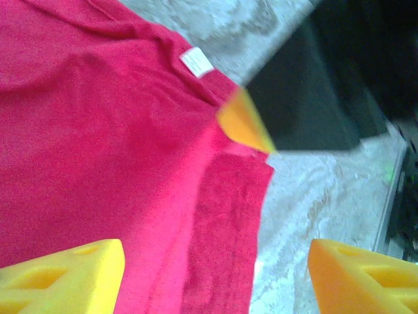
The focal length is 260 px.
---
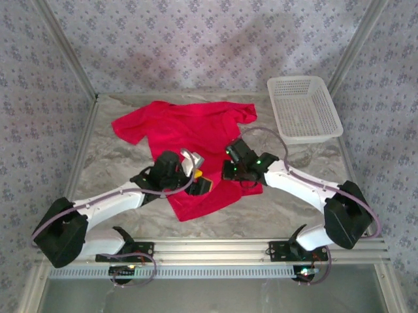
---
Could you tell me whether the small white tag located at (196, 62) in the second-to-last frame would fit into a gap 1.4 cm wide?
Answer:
Nope.
